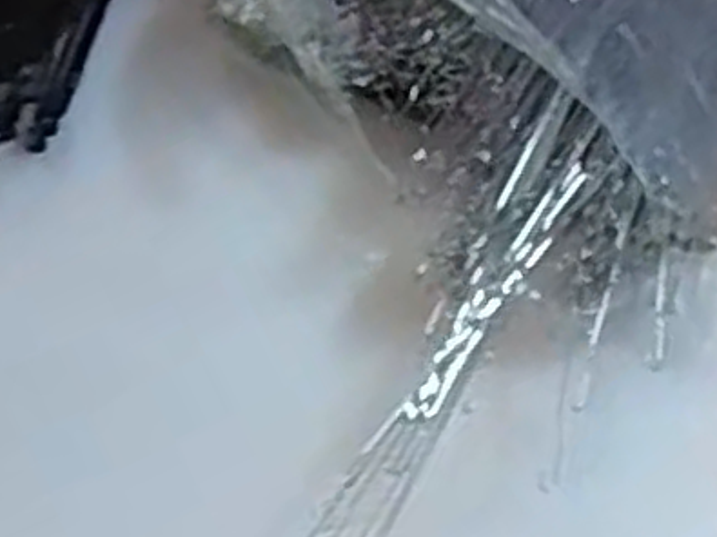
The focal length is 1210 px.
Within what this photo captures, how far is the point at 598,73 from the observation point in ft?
1.614

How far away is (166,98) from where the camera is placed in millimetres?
562

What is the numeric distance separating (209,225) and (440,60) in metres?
0.122

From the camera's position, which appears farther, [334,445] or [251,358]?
[251,358]

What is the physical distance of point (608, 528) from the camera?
0.411 m

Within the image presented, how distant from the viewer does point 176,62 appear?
0.570 metres

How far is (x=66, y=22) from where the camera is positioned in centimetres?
59.0

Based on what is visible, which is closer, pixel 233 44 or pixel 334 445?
pixel 334 445

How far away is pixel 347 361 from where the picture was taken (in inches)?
17.96

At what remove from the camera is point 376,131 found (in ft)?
1.583

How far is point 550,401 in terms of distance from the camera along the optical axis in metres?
0.425

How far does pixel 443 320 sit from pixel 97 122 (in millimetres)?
214

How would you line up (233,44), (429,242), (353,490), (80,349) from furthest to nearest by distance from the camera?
1. (233,44)
2. (80,349)
3. (429,242)
4. (353,490)

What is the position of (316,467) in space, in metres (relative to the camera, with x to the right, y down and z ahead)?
(-0.014, 0.068, 0.423)

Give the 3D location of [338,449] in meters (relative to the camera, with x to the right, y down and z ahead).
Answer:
(-0.006, 0.062, 0.421)

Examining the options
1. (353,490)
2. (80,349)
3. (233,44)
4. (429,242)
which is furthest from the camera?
(233,44)

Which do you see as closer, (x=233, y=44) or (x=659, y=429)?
(x=659, y=429)

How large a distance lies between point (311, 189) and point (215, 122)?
0.206ft

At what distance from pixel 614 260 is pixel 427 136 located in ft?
0.282

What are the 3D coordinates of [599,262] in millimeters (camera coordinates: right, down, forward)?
(92, -2, 454)

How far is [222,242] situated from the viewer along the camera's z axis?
0.515 m

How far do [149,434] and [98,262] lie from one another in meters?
0.089

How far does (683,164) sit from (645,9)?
0.084m
